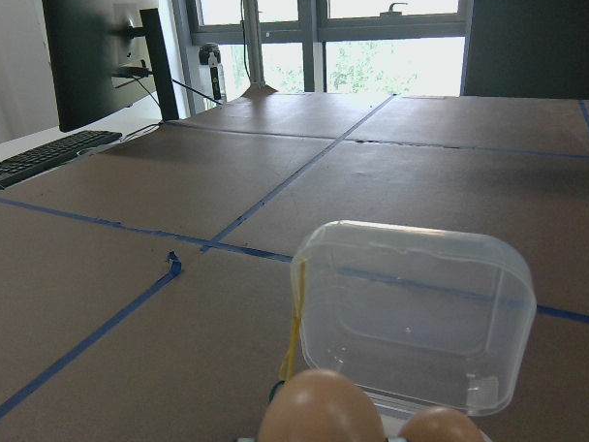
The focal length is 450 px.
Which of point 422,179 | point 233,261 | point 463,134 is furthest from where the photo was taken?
point 463,134

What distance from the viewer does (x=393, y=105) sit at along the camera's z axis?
1.03 meters

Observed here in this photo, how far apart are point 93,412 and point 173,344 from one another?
2.82 inches

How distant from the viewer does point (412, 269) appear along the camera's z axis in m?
0.21

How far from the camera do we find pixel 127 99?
103.7 centimetres

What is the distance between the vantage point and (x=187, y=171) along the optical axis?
2.303 feet

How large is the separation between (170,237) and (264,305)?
0.572 feet

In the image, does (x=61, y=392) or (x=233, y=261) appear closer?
(x=61, y=392)

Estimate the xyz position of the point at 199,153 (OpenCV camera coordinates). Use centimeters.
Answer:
(-16.6, -11.7, 78.3)

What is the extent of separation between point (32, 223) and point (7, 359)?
0.27m

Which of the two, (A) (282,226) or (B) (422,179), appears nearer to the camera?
(A) (282,226)

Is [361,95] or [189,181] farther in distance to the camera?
[361,95]

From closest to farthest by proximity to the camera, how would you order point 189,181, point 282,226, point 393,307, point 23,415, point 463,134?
point 393,307, point 23,415, point 282,226, point 189,181, point 463,134

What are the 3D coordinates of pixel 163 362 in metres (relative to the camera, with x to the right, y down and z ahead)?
(-0.095, 0.102, 0.327)

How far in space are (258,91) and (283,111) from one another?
0.25m

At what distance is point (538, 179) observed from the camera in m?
0.59

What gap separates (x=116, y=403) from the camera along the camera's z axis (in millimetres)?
294

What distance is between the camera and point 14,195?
659 mm

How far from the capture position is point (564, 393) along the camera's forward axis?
0.922 ft

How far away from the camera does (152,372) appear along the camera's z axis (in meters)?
0.32

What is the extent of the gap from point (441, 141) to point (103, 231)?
547mm

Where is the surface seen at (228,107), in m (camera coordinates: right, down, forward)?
(-0.166, -0.286, 1.129)

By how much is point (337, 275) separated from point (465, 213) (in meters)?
0.35
